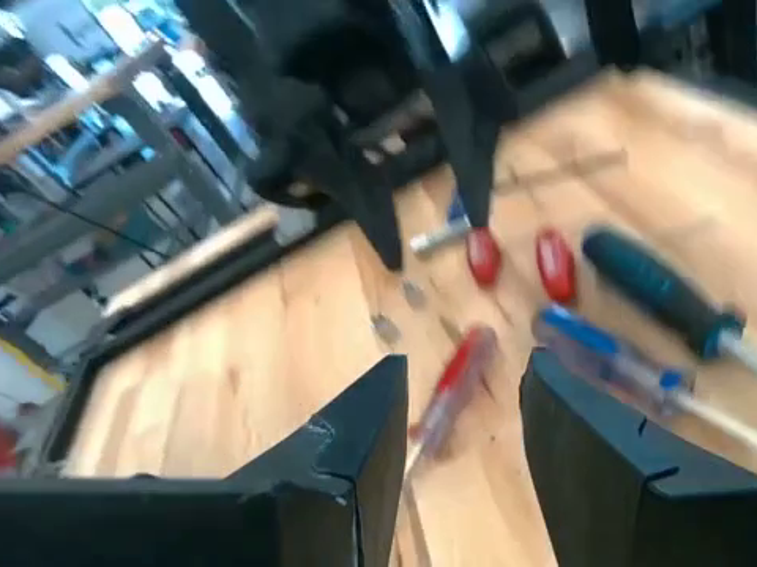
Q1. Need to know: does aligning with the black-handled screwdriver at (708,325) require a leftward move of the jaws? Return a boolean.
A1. false

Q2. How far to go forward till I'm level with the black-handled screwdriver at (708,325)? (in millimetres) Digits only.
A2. 153

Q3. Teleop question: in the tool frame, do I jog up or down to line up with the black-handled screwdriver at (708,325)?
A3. down

